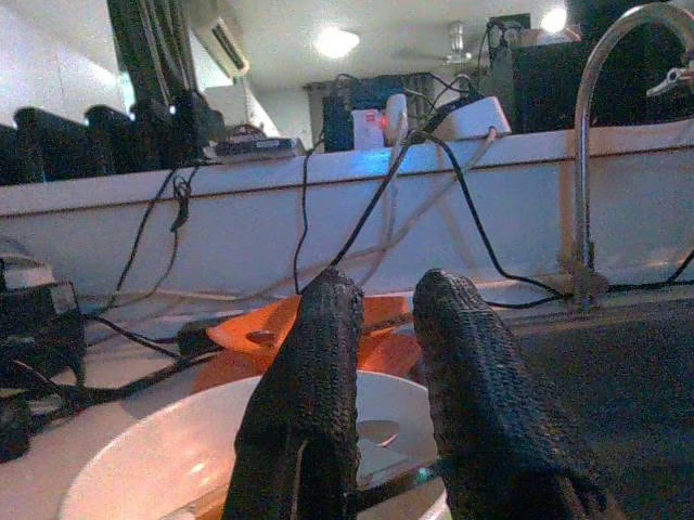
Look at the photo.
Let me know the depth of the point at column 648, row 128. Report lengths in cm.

55.1

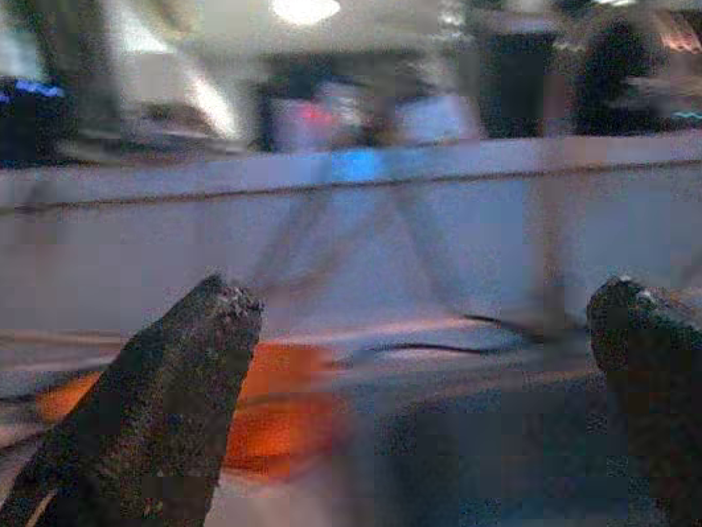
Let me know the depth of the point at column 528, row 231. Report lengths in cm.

56.8

